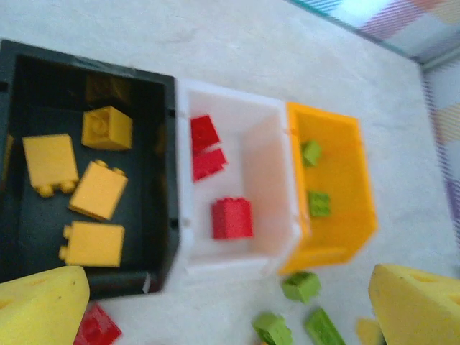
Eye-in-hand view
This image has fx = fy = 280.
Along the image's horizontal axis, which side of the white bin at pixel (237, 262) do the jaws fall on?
left

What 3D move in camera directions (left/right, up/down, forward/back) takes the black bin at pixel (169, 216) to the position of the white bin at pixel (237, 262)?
right 53 mm, down 52 mm, forward 55 mm

